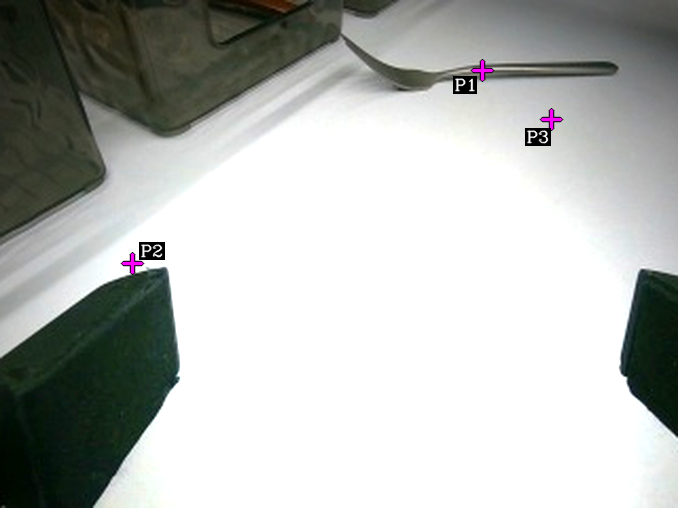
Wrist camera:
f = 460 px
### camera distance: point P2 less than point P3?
yes

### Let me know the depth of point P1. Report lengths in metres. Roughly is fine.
0.28 m

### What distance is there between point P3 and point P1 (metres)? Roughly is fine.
0.06 m

